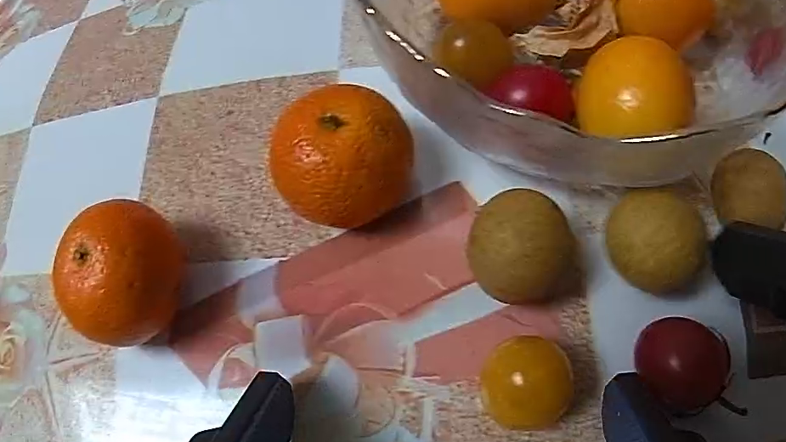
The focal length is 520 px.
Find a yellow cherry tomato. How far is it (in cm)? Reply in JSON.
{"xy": [524, 383], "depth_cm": 10.7}
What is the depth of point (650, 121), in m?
0.115
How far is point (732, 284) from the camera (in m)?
0.114
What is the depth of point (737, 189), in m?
0.121
